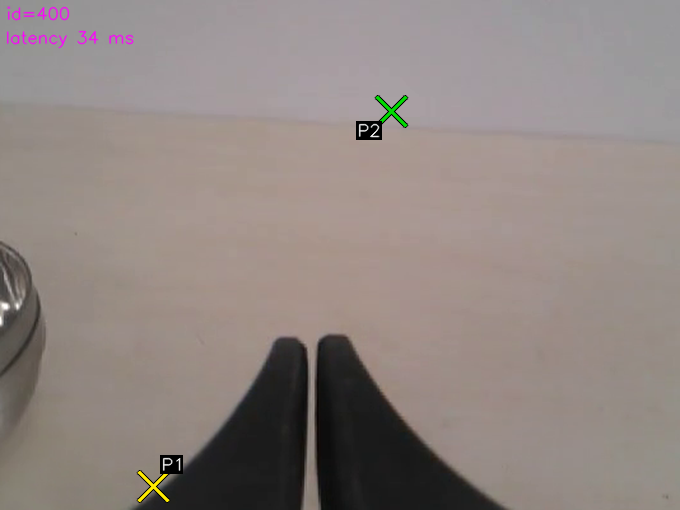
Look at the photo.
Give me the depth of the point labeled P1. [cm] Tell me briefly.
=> It's 30.0 cm away.
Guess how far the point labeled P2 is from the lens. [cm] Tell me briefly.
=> 66.1 cm, roughly.
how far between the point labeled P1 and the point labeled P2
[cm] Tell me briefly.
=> That's roughly 46.7 cm.
